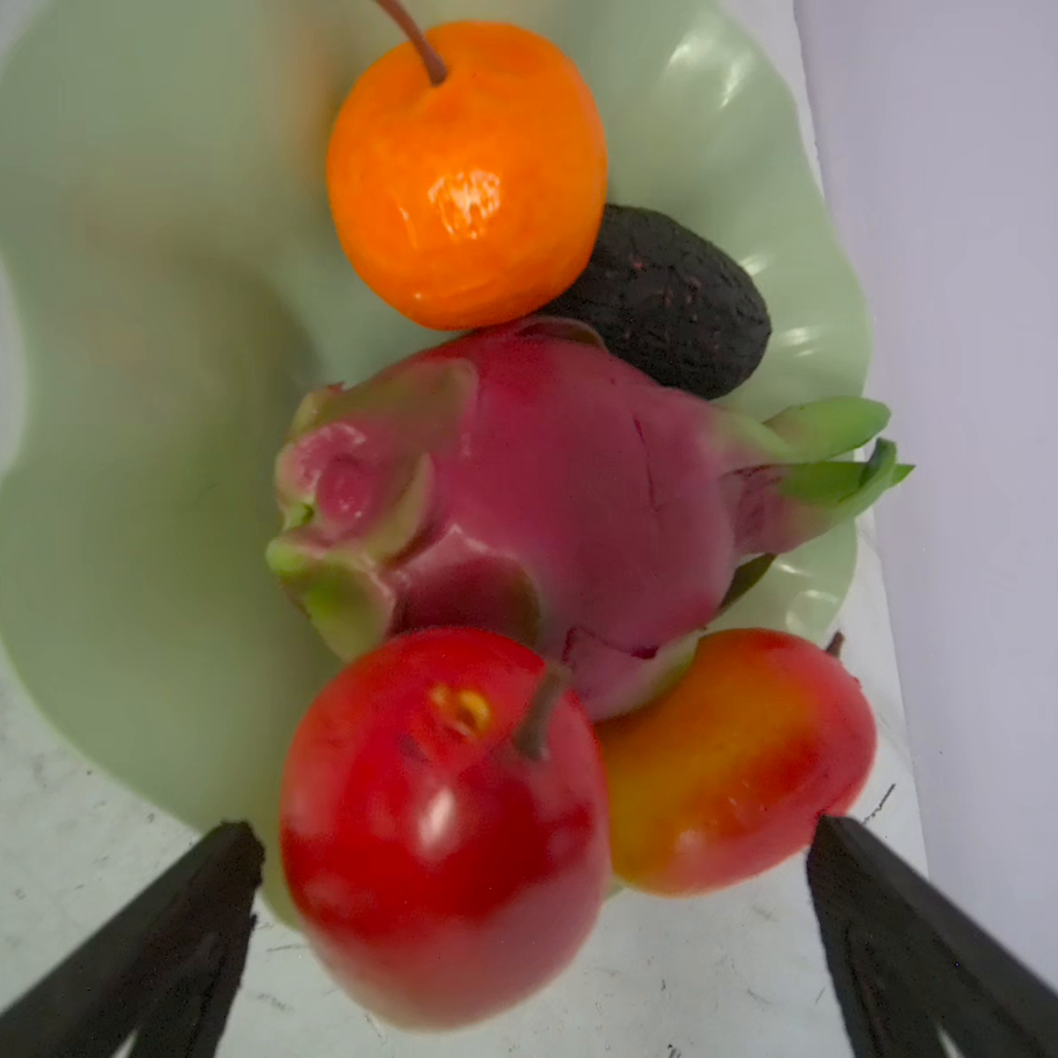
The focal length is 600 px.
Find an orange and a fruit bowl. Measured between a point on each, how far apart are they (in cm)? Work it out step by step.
Orange: pixel (470, 163), depth ≈ 10.3 cm
Fruit bowl: pixel (111, 258), depth ≈ 10.2 cm
Difference across the image ≈ 6.3 cm
Depth difference = 10.3 - 10.2 = 0.1 cm
Distance = √(difference across the image² + depth difference²) = √(6.3² + 0.1²) = 6.3 cm
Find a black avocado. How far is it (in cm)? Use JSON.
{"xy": [675, 310], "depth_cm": 15.4}
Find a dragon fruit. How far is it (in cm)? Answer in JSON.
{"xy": [511, 490], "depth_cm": 10.5}
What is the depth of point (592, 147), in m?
0.119
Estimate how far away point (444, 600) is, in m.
0.103
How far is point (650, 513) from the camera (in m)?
0.119
